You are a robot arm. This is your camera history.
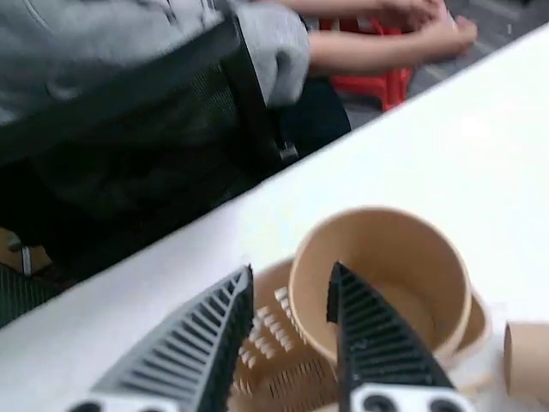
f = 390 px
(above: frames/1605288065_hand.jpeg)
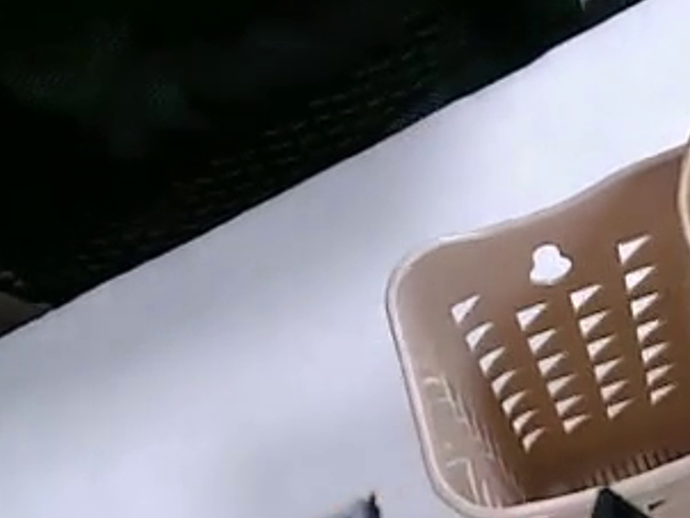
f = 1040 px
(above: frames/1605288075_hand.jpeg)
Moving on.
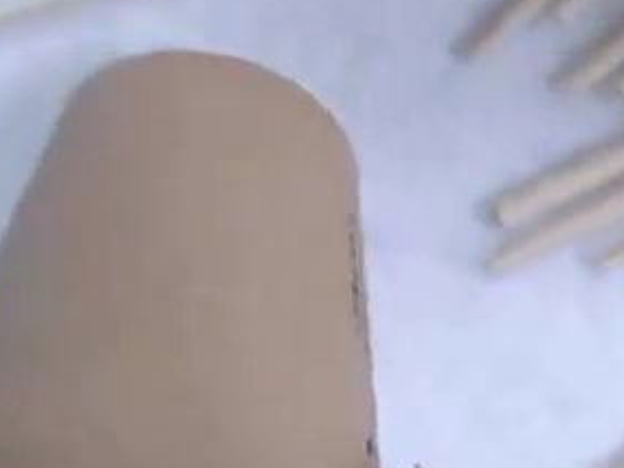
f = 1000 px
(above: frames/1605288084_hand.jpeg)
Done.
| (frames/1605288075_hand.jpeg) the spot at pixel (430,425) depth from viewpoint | 24 centimetres |
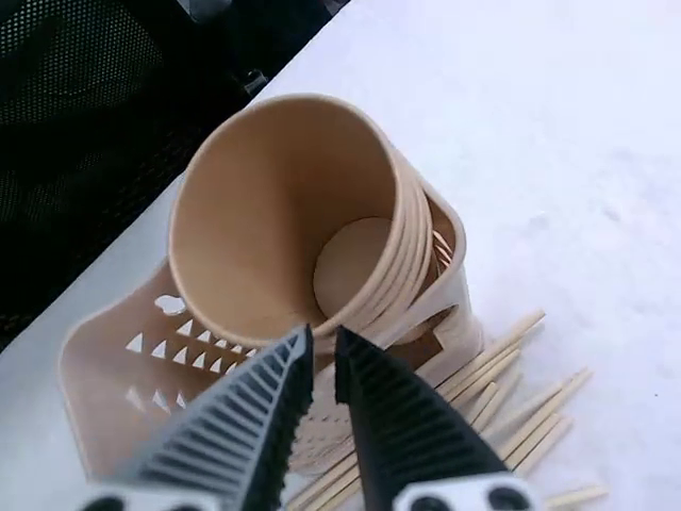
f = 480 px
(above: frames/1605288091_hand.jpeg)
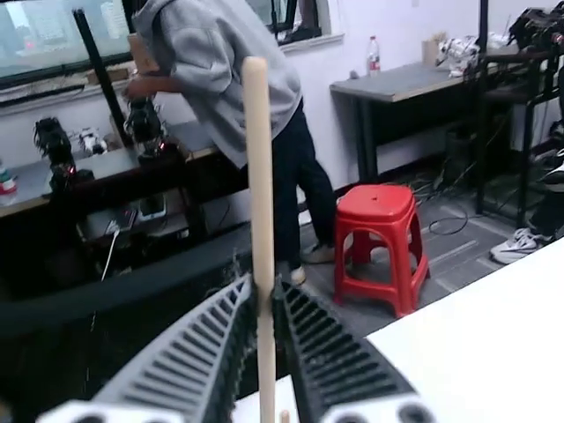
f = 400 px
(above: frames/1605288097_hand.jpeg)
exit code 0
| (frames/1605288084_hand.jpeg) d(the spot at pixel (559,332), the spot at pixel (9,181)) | 11 centimetres |
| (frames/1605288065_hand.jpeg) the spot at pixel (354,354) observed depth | 9 centimetres |
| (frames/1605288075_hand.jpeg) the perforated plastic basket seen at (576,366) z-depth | 31 centimetres |
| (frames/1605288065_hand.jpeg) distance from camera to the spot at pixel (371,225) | 18 centimetres |
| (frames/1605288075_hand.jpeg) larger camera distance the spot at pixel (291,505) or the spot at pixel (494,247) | The spot at pixel (291,505) |
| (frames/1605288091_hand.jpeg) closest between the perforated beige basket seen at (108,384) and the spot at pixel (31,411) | The perforated beige basket seen at (108,384) |
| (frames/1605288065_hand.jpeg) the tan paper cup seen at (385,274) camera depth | 20 centimetres |
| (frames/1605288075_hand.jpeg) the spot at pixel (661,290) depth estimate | 28 centimetres |
